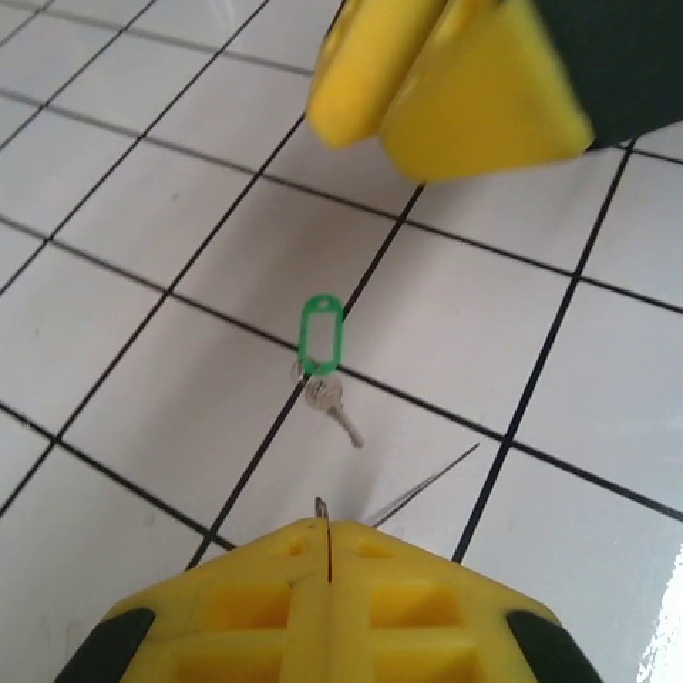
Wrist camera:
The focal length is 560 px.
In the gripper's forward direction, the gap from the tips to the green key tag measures 21.1 centimeters.
